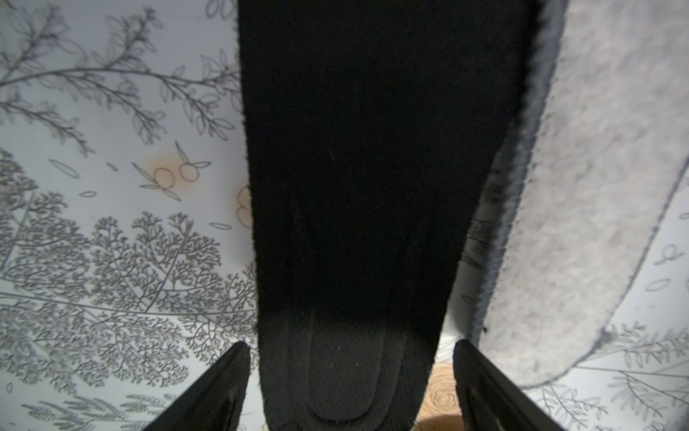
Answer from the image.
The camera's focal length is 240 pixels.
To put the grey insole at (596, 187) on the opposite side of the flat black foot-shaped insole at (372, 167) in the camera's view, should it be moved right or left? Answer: Left.
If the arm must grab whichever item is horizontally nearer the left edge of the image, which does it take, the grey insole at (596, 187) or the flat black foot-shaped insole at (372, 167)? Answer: The flat black foot-shaped insole.
